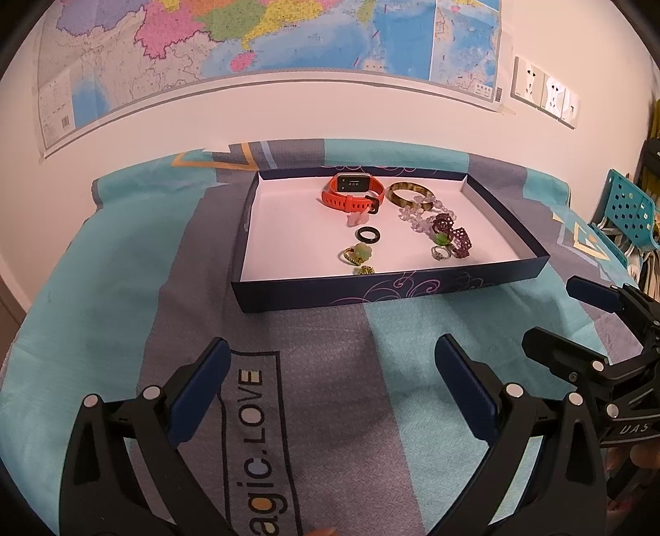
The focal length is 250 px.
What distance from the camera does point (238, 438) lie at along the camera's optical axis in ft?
0.36

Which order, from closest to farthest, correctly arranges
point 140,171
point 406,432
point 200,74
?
point 406,432 → point 200,74 → point 140,171

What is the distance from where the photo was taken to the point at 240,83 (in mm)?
275

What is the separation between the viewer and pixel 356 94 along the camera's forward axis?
1.015 feet

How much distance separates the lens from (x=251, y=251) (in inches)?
8.71

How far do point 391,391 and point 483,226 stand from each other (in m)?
0.24

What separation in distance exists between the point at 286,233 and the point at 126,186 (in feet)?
1.09

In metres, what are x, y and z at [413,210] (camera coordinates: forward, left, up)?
(0.271, -0.092, 0.064)

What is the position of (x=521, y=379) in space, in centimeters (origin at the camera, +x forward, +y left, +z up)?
(13.5, -14.0, -8.4)

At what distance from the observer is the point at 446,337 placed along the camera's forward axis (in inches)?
3.95

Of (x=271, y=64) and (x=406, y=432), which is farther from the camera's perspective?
(x=271, y=64)

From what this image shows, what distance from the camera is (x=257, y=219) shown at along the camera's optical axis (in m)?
0.26

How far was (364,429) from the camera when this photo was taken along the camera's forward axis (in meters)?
0.12

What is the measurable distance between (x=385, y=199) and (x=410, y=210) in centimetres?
4.2

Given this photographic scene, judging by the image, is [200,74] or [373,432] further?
[200,74]

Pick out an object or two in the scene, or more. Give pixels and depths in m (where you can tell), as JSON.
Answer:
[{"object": "orange watch", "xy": [352, 194]}, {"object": "tray", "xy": [371, 295], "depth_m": 0.180}, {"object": "green flower ring", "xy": [358, 253]}, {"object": "brownish bangle", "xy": [408, 194]}]

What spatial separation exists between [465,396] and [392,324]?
0.326ft

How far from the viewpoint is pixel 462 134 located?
0.36 meters
